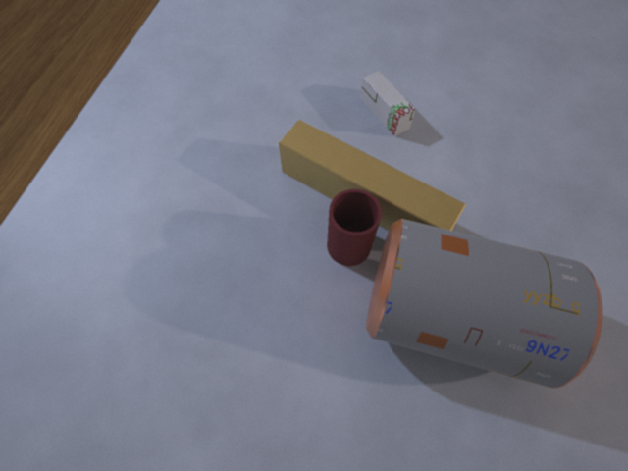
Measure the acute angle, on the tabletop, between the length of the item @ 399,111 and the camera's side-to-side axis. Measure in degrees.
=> 58
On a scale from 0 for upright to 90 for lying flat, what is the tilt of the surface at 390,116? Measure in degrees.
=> 1
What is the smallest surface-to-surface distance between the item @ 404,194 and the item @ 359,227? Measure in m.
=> 0.010
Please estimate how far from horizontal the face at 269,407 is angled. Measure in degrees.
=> 0
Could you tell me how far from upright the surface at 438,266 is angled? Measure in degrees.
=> 88
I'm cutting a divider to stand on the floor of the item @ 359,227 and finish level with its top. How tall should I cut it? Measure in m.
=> 0.049
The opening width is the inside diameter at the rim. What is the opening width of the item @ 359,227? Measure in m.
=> 0.029
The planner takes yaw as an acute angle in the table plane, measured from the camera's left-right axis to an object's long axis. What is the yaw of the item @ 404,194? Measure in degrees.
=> 33
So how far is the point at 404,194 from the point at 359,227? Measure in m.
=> 0.042
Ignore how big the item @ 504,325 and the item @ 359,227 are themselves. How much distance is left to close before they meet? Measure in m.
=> 0.007
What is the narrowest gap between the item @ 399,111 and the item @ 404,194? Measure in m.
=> 0.054
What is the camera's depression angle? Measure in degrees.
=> 64
